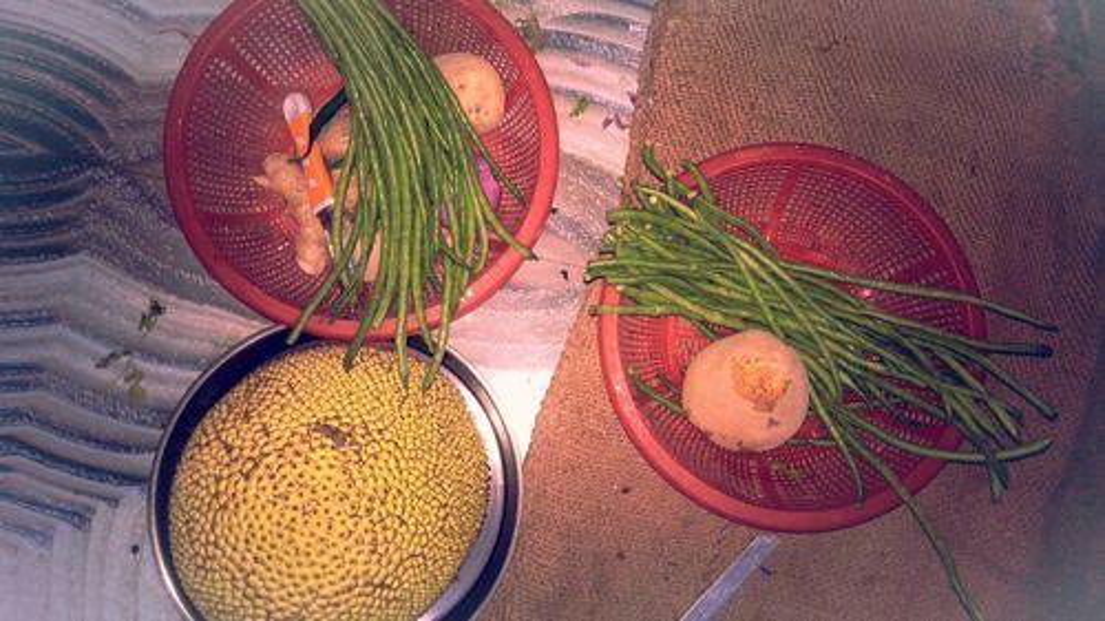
Can you tell how far the stainless steel bowl is from the camera?
A. 886mm
B. 1897mm
A

Can you tell how far the basket rim at (717, 496) is from the camera?
A. 254mm
B. 851mm
C. 1559mm
D. 465mm
B

Can you tell how far the red plastic basket at (812, 233) is from the camera?
A. 1910mm
B. 955mm
B

Can you tell how far the surface at (1072, 482) is from the camera?
A. 978mm
B. 1862mm
A

Can you tell how far the surface at (880, 383) is from the camera?
A. 1551mm
B. 847mm
B

